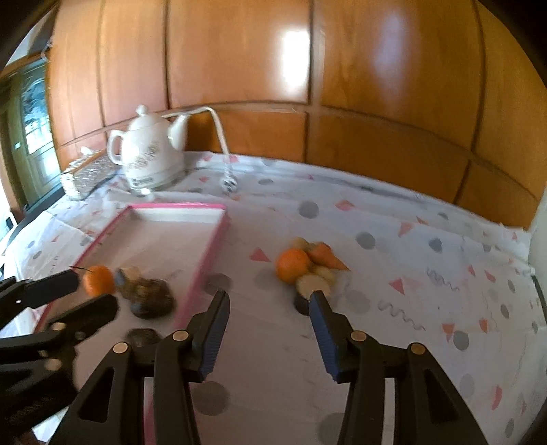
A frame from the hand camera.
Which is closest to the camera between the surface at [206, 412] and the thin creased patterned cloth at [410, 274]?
surface at [206, 412]

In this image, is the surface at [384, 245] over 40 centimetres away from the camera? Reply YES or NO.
NO

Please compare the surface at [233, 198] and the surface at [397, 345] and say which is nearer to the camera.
surface at [397, 345]

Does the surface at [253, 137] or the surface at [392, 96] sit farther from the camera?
surface at [253, 137]

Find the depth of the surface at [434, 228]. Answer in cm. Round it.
27

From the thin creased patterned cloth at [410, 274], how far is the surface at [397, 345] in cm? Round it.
11

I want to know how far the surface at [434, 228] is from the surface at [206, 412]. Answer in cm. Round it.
39

